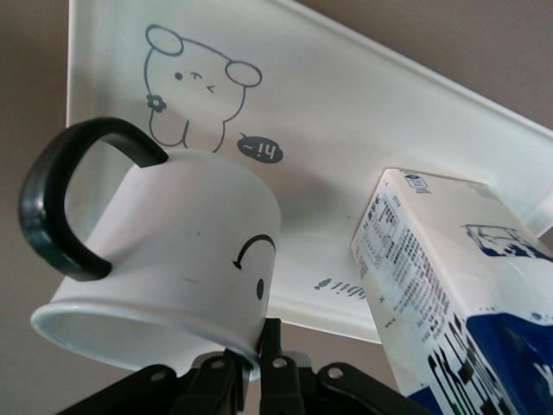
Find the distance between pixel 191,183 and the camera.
Approximately 13.6 centimeters.
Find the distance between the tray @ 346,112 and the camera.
Approximately 18.4 centimeters.
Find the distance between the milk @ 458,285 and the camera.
Approximately 13.9 centimeters.
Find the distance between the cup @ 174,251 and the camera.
Approximately 11.6 centimeters.
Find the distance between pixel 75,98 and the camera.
Approximately 17.2 centimeters.
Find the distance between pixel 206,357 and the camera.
Approximately 12.6 centimeters.
